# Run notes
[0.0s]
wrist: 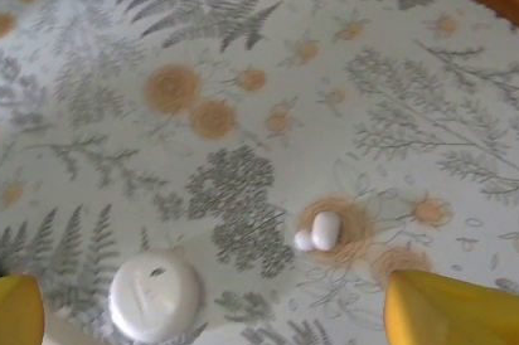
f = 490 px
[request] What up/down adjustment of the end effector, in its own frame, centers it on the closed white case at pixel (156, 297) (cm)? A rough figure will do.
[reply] 13 cm down
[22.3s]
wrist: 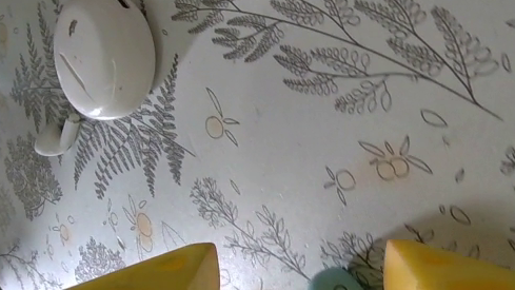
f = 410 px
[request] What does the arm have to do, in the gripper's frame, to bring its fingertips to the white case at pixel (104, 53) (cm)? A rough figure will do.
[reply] 7 cm left, 3 cm up, 7 cm forward
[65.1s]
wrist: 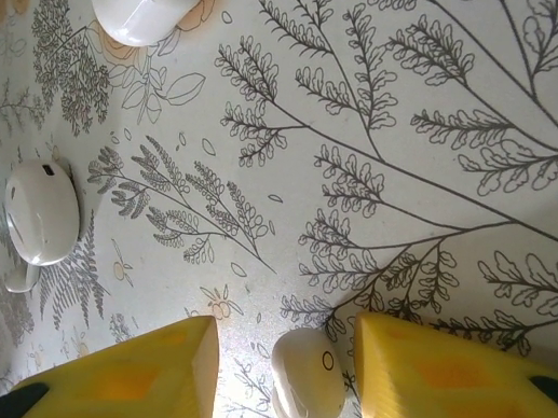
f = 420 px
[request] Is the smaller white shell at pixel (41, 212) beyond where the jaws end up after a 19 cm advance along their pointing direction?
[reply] no
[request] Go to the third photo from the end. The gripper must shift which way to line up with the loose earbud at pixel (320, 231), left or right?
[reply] right
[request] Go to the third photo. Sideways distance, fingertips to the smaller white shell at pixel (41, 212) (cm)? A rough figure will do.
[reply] 10 cm left
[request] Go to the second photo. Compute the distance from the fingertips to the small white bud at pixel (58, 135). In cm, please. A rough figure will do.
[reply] 16 cm
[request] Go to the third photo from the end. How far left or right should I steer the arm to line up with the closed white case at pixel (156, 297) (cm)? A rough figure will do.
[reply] 3 cm left
